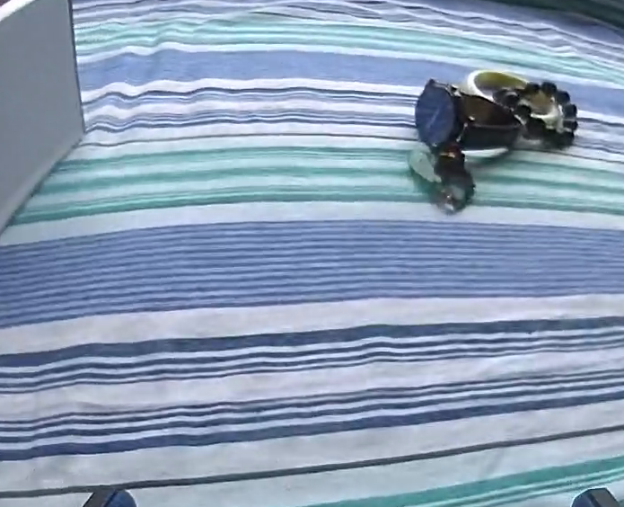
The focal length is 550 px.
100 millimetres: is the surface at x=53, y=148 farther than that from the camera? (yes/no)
Yes.
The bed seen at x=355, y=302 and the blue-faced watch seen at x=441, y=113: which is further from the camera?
The blue-faced watch.
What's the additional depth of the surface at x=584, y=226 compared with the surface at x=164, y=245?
50 millimetres.
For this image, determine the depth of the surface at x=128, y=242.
250 millimetres.
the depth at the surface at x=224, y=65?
390 millimetres.
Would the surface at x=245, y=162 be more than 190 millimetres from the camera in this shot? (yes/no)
Yes.
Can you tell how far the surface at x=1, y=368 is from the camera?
194 millimetres.
